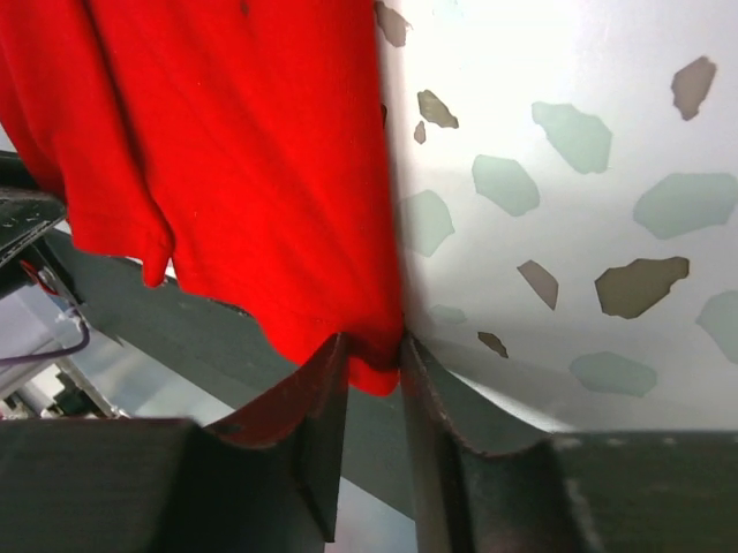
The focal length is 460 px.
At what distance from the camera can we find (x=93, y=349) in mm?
544

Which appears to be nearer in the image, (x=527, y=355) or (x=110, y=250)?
(x=527, y=355)

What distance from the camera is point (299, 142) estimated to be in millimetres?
115

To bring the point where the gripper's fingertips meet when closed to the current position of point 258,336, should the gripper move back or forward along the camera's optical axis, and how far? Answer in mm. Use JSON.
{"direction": "forward", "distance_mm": 71}

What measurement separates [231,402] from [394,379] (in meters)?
0.198

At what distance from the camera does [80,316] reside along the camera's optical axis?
0.481m

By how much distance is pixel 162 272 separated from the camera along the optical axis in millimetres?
210

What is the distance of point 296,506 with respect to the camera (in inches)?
2.50

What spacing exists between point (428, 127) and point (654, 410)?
0.086 m

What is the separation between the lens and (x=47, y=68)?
0.543 ft

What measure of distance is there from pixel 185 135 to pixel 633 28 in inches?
5.06

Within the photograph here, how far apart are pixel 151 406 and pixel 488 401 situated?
1.844ft

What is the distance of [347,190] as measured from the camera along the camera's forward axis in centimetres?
11.4

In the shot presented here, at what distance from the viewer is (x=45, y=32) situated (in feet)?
0.499

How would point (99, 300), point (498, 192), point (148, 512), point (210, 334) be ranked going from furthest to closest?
point (99, 300) → point (210, 334) → point (498, 192) → point (148, 512)

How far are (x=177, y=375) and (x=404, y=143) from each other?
33.2 centimetres

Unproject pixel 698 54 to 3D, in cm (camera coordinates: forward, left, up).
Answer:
(6.3, -4.5, 3.2)

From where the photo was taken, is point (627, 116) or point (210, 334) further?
point (210, 334)

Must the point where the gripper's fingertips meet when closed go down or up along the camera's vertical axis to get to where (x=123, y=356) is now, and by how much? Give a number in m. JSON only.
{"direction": "down", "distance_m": 0.056}

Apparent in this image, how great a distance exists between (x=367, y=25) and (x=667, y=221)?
0.067 m

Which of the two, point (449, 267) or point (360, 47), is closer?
point (360, 47)

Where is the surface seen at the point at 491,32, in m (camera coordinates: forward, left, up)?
(0.077, -0.020, 0.043)

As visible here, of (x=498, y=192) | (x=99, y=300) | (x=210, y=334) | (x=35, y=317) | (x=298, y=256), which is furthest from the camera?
(x=35, y=317)

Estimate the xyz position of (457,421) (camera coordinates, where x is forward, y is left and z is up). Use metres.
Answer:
(0.075, -0.013, -0.023)

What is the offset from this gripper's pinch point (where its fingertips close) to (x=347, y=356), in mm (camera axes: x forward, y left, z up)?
(-9, 8, -5)

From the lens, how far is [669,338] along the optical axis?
0.308 ft

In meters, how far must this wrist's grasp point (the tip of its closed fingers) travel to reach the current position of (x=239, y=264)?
0.060
